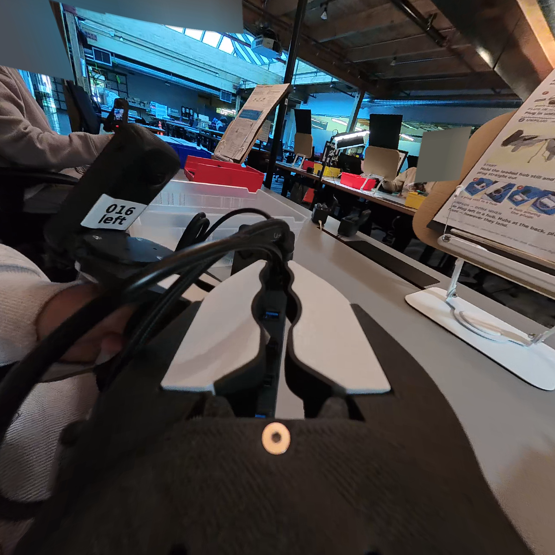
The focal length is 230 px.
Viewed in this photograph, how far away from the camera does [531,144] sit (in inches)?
13.31

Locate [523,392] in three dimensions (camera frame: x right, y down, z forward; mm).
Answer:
(328, 153, 310)

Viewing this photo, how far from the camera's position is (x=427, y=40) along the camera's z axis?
179.11 inches

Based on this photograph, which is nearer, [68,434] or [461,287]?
[68,434]

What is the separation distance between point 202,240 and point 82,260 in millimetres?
107

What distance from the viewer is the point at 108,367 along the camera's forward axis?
165mm

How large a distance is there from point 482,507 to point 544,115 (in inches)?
21.14

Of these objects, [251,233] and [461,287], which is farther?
[461,287]

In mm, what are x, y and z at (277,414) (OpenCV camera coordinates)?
(0, 128, 217)

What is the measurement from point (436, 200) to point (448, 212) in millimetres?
37

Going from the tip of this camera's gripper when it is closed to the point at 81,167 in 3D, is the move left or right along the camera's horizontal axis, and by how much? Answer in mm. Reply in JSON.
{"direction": "left", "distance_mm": 711}

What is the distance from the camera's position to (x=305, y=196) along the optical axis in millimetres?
2958

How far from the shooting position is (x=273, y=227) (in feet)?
0.380

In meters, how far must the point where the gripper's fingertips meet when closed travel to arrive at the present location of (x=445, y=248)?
0.366

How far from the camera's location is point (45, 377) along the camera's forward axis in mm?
182

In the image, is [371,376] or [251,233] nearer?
[371,376]

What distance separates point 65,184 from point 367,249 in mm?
1048

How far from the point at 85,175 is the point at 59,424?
18.3 centimetres

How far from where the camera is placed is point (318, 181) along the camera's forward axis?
8.241 ft

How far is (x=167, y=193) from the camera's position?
1.612ft

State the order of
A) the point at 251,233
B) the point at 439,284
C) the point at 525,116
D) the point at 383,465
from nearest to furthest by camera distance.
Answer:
the point at 383,465 < the point at 251,233 < the point at 525,116 < the point at 439,284

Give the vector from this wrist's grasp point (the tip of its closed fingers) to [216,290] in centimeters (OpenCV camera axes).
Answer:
(-2.7, 1.3, -4.3)

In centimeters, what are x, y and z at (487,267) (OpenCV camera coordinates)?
(30.7, -1.5, 34.0)

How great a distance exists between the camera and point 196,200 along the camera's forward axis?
0.529 metres

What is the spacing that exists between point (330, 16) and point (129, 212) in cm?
719.2

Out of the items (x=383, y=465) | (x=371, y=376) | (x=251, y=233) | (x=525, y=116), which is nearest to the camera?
(x=383, y=465)

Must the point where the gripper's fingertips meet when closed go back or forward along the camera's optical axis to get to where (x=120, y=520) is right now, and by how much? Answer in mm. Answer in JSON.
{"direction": "back", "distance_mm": 106}
